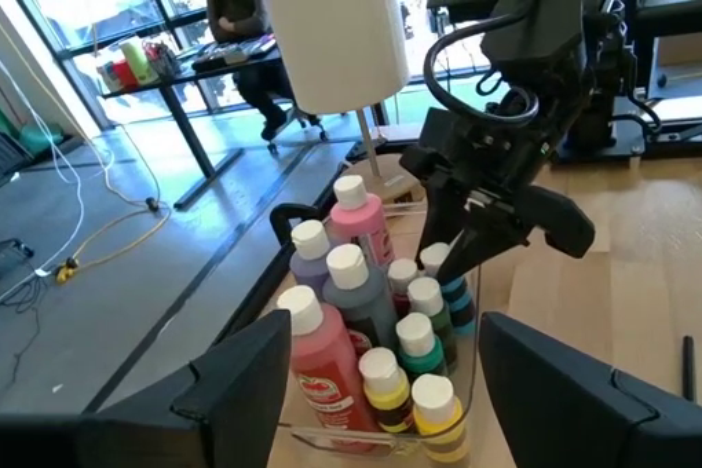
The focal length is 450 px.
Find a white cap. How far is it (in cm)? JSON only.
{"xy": [300, 304], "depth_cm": 29.8}
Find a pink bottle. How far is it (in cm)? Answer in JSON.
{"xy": [358, 212], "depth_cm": 41.6}
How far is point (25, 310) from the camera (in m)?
2.386
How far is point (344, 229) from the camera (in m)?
0.411
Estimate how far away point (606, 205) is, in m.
0.536
